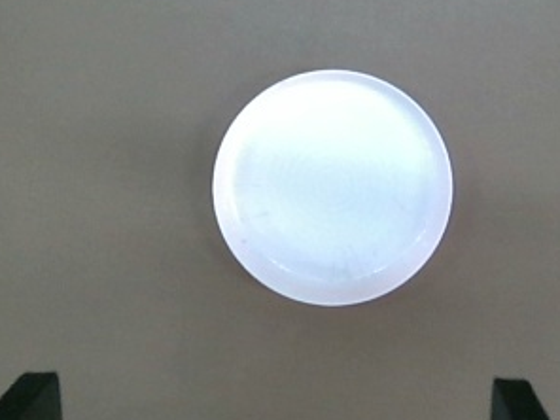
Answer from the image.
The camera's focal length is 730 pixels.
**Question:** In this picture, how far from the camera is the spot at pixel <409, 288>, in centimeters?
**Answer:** roughly 59.9 cm

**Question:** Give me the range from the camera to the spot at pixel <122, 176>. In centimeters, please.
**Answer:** roughly 59.8 cm

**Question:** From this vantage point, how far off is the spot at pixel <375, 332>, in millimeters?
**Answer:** roughly 610 mm

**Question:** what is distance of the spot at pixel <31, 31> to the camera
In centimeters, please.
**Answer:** roughly 57.7 cm

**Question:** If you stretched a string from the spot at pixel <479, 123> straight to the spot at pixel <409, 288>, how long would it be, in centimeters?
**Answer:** roughly 14.5 cm

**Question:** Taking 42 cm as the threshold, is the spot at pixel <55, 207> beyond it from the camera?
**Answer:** yes

